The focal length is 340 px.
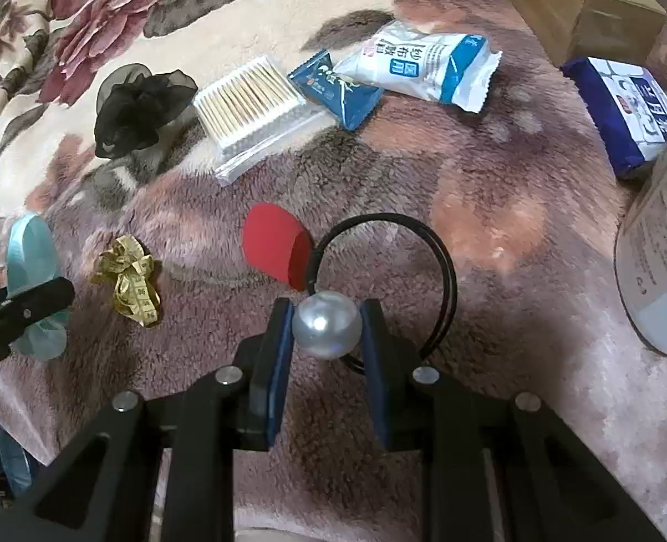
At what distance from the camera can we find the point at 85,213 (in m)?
0.25

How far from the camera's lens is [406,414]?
0.07 meters

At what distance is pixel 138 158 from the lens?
24.5cm

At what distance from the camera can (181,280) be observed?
0.22 metres

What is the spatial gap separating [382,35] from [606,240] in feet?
0.61

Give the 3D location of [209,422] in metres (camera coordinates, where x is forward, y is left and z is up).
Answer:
(0.066, 0.026, -0.034)

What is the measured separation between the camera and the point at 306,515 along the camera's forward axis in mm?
149

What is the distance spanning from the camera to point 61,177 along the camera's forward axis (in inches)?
11.77

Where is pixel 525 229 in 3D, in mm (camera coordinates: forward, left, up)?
(156, -99, 18)

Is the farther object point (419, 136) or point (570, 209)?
point (419, 136)

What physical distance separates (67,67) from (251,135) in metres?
0.68

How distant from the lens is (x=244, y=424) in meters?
0.07

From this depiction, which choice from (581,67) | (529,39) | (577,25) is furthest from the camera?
(529,39)

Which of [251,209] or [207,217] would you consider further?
[207,217]

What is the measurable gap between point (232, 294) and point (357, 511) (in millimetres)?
145

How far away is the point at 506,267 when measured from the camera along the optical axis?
15.5 cm

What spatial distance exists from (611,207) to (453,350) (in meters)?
0.12

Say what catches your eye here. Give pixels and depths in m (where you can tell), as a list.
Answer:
- black hair tie (442,257)
- blue sachet (336,90): 0.190 m
- red makeup sponge (275,244): 0.183 m
- white gauze packet (431,61): 0.160 m
- dark blue tissue pack (625,114)
- crumpled yellow tape measure (131,278): 0.209 m
